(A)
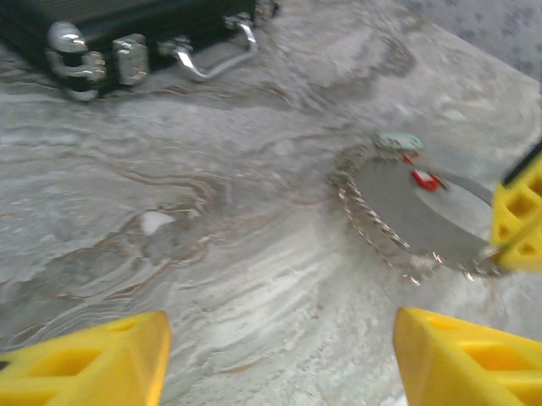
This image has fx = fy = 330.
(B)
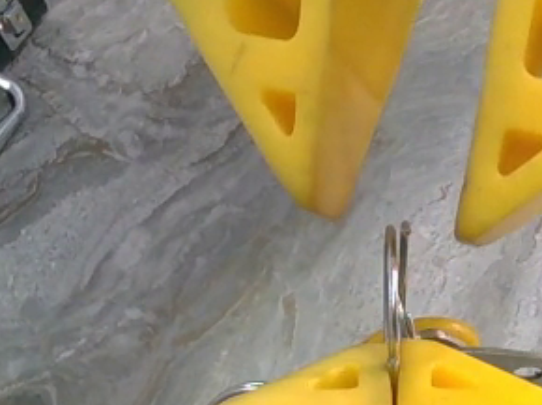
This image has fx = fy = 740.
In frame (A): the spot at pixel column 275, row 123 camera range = 32.2 centimetres.
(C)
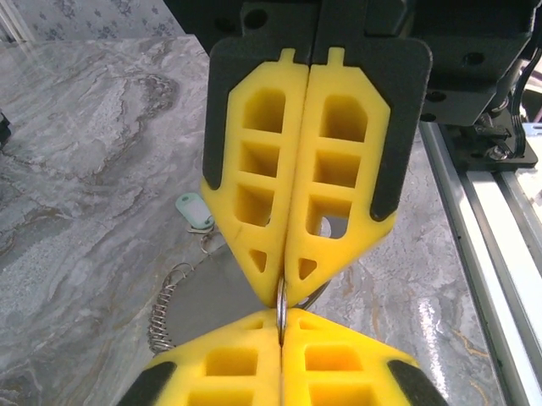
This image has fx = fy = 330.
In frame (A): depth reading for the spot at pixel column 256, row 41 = 37.7 centimetres.
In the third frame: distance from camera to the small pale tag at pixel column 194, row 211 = 28.9 centimetres.
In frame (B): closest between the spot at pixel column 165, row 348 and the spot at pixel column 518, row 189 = The spot at pixel column 518, row 189.
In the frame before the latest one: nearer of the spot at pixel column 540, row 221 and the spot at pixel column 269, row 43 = The spot at pixel column 269, row 43.
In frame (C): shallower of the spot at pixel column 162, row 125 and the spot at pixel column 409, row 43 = The spot at pixel column 409, row 43.
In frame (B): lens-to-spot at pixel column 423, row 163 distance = 35.1 centimetres.
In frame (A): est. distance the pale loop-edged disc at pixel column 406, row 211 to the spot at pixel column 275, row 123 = 14.6 centimetres.
